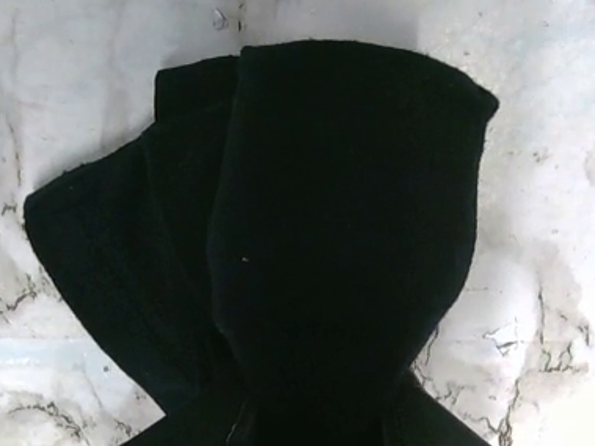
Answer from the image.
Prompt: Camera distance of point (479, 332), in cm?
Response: 15.7 cm

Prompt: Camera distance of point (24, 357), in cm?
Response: 15.8 cm

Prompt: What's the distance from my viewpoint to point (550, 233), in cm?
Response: 14.6 cm

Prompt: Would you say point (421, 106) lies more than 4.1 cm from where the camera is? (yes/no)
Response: Yes

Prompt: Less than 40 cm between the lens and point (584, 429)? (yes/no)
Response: Yes

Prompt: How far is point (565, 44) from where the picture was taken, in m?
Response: 0.129 m

